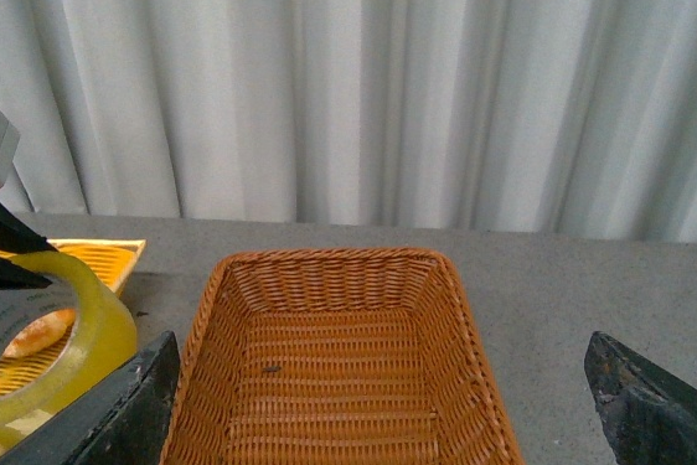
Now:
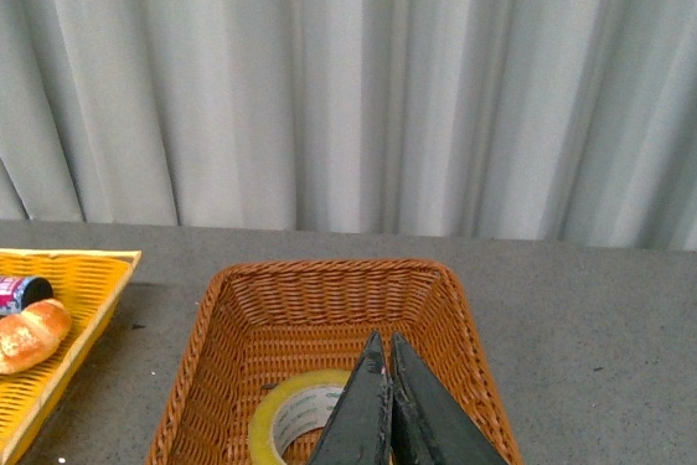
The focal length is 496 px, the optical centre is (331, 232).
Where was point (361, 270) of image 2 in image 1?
[360, 259]
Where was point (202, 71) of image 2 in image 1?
[205, 65]
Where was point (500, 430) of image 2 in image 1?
[493, 407]
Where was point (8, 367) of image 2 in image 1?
[17, 350]
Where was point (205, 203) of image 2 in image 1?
[207, 196]
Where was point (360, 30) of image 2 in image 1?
[359, 25]
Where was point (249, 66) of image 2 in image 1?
[251, 60]
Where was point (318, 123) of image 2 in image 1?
[318, 117]
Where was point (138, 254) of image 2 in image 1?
[142, 243]
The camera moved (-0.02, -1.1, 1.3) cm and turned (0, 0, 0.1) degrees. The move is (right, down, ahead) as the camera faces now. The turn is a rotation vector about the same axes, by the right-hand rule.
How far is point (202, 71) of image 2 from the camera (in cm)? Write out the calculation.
Match in image 1: (205, 65)
Lens distortion: small
Corrected for the turn = (205, 65) rotated by (0, 0, -0.1) degrees = (205, 65)
Disparity in y = 65 − 71 = -6 px, too small to triangulate
Depth ≈ 59.2 cm
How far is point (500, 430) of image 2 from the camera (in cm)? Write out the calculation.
Match in image 1: (493, 407)
Lens distortion: small
Corrected for the turn = (493, 407) rotated by (0, 0, -0.1) degrees = (493, 407)
Disparity in y = 407 − 430 = -23 px
Pixels from centre = 407 − 232 = 175 px
Depth = (focal length × move down − pixels from centre × move ahead) / disparity = (496 × (-1.1) − 175 × 1.3) / (-23) = (-545.6 − 227.5) / (-23) = -773.1 / (-23) = 33.6 cm
